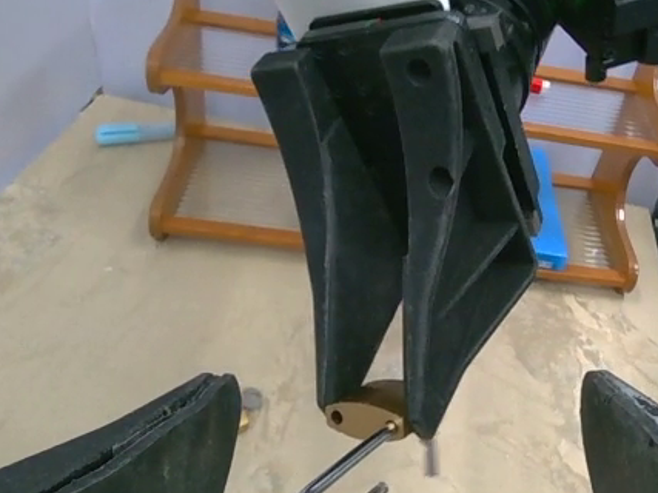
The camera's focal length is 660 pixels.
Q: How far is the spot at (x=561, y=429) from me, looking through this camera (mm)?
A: The depth is 539 mm.
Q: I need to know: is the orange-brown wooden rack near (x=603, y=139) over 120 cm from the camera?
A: no
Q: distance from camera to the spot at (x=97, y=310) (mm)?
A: About 614 mm.
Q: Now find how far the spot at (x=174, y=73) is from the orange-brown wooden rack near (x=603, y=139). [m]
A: Approximately 0.396 m.
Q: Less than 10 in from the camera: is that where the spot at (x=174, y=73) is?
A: no
